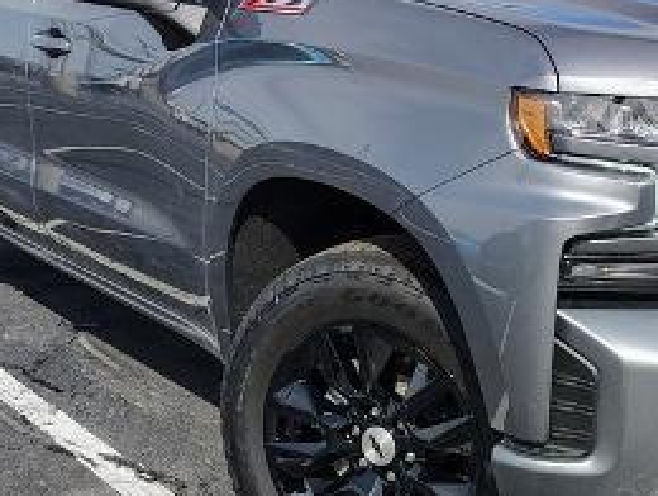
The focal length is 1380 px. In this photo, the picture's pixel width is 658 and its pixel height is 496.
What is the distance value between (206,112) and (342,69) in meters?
0.56

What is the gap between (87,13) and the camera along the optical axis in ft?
13.4

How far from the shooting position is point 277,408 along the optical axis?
3214 mm

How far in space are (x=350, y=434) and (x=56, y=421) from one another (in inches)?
71.1

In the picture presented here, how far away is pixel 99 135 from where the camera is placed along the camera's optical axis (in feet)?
13.1

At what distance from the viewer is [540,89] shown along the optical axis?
2469 millimetres

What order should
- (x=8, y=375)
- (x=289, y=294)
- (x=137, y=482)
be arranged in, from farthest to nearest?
(x=8, y=375), (x=137, y=482), (x=289, y=294)

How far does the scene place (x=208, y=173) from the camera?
343 centimetres

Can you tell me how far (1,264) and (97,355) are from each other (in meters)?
1.75

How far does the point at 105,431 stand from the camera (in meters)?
4.50

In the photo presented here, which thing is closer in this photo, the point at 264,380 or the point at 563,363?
the point at 563,363

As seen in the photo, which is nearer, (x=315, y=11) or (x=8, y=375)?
(x=315, y=11)

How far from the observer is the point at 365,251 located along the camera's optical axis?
295cm

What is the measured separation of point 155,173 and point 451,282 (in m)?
1.33

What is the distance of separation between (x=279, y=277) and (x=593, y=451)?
3.30 ft

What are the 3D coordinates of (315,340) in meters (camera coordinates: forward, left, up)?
(3.08, 0.03, -0.20)

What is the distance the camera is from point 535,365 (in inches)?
96.8

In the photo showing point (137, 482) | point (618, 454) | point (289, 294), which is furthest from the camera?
point (137, 482)

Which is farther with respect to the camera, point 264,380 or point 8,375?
point 8,375

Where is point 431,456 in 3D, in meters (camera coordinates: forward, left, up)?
(2.88, -0.21, -0.43)

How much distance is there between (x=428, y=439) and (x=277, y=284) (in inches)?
21.4

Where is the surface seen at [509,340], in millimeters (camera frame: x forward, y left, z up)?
(2496, -328, -168)

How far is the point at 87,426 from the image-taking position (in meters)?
4.56
